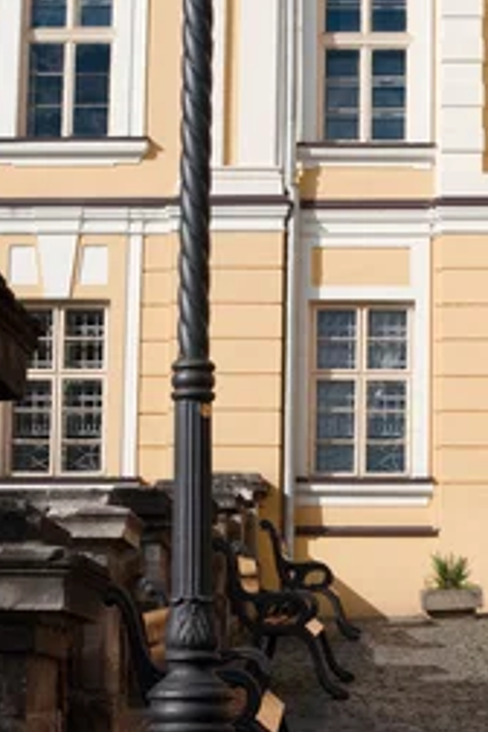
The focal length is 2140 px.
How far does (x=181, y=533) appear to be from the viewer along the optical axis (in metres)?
5.40

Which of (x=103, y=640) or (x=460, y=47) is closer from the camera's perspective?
(x=103, y=640)

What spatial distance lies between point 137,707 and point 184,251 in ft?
17.6

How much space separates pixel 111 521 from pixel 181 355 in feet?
17.2

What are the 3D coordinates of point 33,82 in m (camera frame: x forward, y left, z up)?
(21.01, 2.06, 2.77)

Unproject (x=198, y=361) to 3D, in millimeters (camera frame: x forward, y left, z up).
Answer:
(5490, 115, 11)

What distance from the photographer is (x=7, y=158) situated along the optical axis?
67.9 ft

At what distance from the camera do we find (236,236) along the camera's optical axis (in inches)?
800

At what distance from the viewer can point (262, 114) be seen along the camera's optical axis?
2049cm

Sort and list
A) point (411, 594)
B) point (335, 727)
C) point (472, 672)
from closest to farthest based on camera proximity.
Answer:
point (335, 727), point (472, 672), point (411, 594)

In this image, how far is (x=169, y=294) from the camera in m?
20.5

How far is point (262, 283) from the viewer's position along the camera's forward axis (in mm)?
20234

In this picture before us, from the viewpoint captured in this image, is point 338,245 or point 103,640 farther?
point 338,245

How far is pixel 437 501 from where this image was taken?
19.9 m

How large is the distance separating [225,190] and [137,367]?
1.88 metres

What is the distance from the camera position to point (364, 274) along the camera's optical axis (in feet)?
67.0

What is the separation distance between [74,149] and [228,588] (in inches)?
341

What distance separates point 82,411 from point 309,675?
6.11 metres

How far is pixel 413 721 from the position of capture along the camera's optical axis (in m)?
12.6

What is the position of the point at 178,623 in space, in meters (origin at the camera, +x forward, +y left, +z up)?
(5.37, 0.16, -0.64)

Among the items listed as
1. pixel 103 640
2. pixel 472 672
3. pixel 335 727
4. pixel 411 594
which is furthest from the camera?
pixel 411 594

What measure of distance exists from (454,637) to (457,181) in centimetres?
473

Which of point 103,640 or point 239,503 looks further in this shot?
point 239,503
